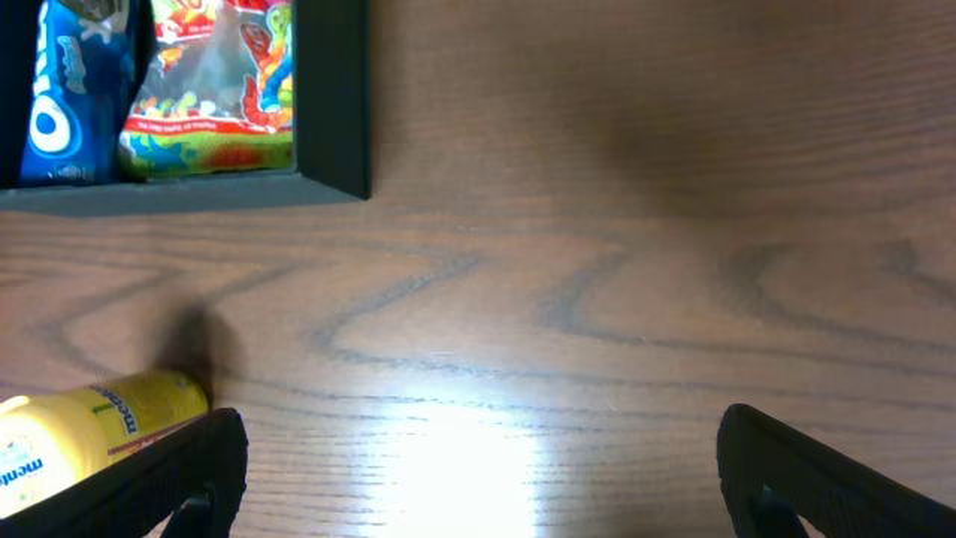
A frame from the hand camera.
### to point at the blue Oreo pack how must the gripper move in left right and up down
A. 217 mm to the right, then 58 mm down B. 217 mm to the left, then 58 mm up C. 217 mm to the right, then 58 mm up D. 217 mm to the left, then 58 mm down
B

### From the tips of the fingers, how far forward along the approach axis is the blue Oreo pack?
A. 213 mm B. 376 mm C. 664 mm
A

